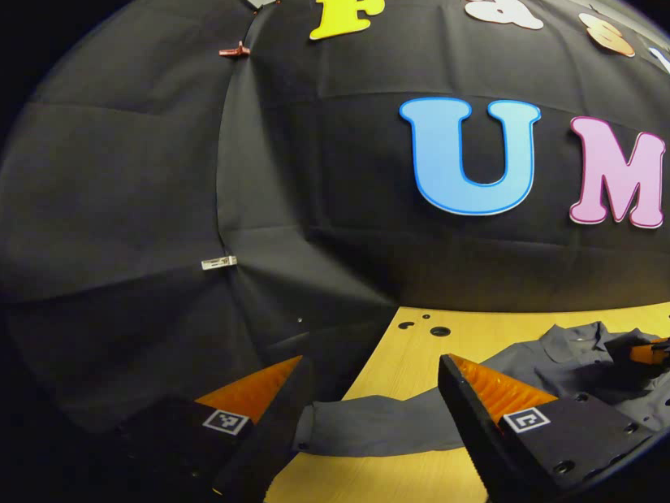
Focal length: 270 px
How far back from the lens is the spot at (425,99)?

Around 479 mm

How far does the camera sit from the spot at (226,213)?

Around 633 mm

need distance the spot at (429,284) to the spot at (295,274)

Around 377 mm

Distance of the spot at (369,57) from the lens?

Around 485 mm

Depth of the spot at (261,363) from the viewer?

Around 690 mm

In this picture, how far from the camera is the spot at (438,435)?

Around 277 mm

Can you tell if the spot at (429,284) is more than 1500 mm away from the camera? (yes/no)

No

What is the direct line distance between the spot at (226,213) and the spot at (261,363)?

Around 491 mm

